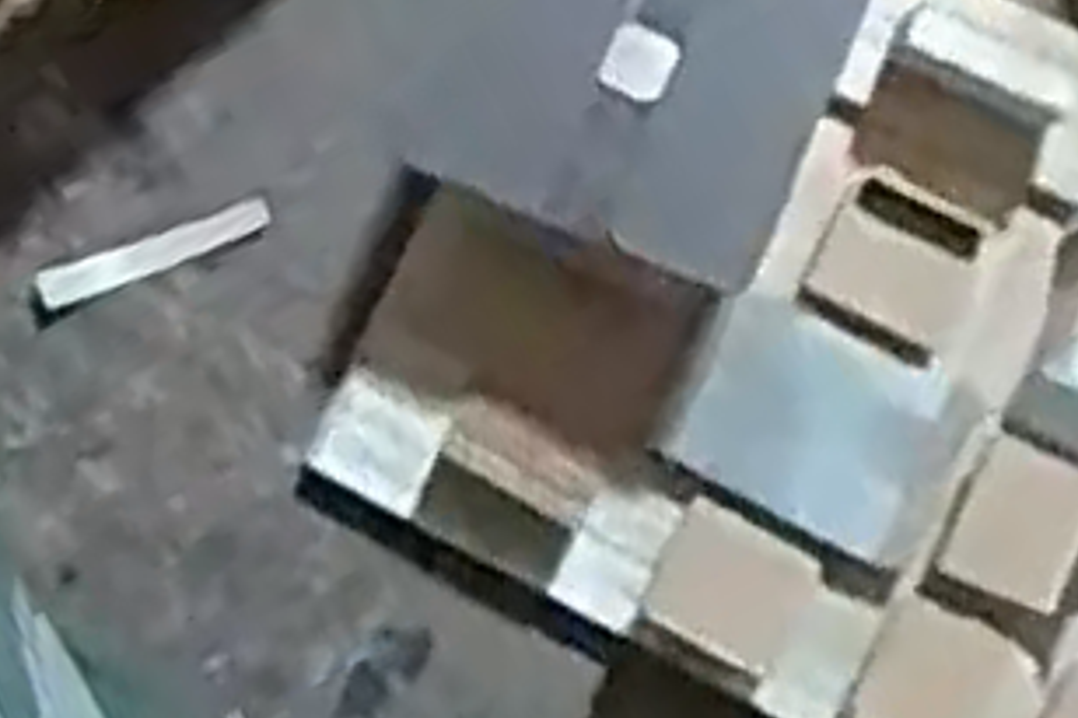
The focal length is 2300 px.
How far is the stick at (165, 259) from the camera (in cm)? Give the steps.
Opposite edges: (30, 300), (270, 217)
Physical span ≈ 8.2 cm
Span in the image = √((270 - 30)² + (300 - 217)²) = 254 px
Distance from the camera = focal length · physical span / span in the image = 2300 · 8.2 / 254 = 74.3 cm
